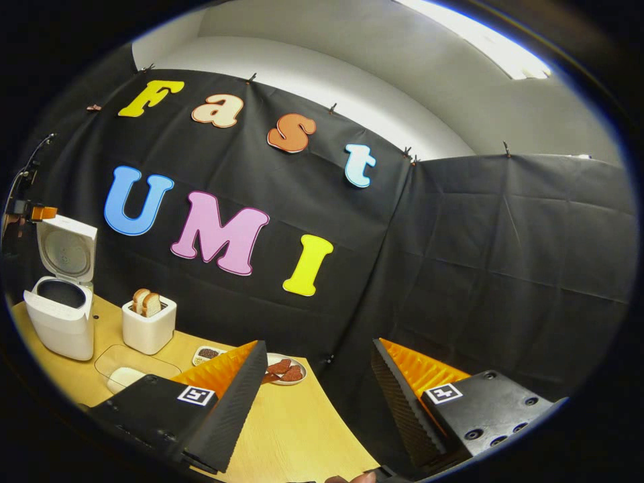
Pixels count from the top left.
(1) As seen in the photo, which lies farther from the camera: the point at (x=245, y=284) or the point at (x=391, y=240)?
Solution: The point at (x=391, y=240) sits farther back.
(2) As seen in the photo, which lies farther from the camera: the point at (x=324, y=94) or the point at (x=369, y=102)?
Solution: The point at (x=369, y=102) sits farther back.
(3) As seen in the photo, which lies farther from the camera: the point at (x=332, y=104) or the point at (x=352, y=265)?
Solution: The point at (x=332, y=104) sits farther back.
